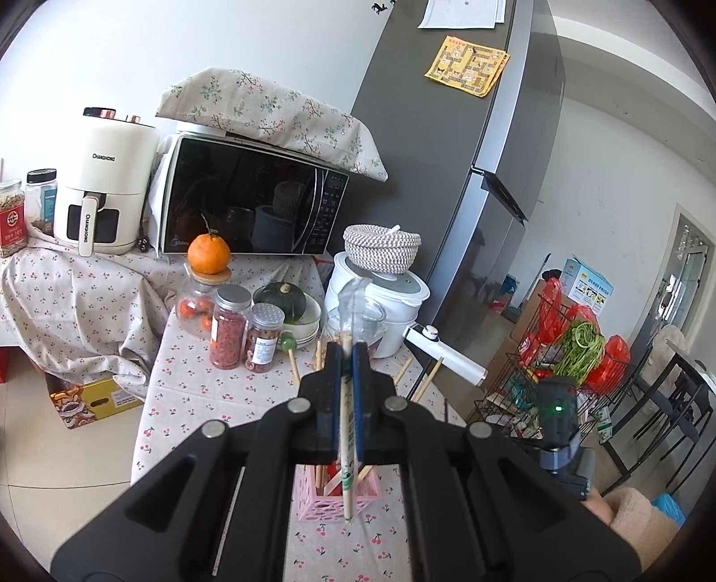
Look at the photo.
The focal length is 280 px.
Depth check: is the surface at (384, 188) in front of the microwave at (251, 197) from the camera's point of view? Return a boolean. false
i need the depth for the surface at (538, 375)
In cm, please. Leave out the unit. 52.9
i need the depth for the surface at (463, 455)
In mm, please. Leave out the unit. 61
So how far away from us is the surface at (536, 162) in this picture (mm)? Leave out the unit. 856
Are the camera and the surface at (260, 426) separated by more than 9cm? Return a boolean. false
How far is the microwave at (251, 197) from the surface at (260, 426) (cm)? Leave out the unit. 57.1
